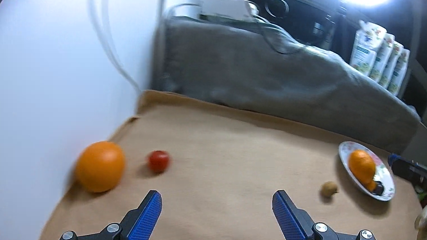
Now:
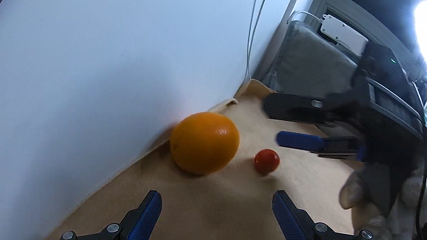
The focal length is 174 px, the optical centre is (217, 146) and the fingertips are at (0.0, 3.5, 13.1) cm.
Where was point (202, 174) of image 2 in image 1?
[108, 189]
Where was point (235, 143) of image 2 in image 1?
[121, 158]
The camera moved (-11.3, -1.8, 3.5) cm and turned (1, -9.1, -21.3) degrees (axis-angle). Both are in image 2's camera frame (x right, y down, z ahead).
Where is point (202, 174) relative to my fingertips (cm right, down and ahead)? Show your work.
Match in image 1: (108, 189)
Lens distortion: too large to triangulate
Depth ≈ 17.6 cm
Right of the camera = (x - centre x) * depth / focal length = (202 - 217) * 17.6 / 174 = -1.5 cm
Down from the camera = (y - centre y) * depth / focal length = (174 - 146) * 17.6 / 174 = 2.8 cm
Offset = (right, down, depth) - fingertips = (-1.5, 2.8, 17.6) - (0.0, 3.5, 13.1) = (-1.5, -0.7, 4.5) cm
Between the fingers? no
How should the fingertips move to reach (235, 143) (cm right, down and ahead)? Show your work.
Match in image 1: (121, 158)
Lens distortion: too large to triangulate
Depth ≈ 17.6 cm
Right of the camera = (x - centre x) * depth / focal length = (235 - 217) * 17.6 / 174 = 1.8 cm
Down from the camera = (y - centre y) * depth / focal length = (143 - 146) * 17.6 / 174 = -0.3 cm
Offset = (right, down, depth) - fingertips = (1.8, -0.3, 17.6) - (0.0, 3.5, 13.1) = (1.8, -3.8, 4.5) cm
Between the fingers? no
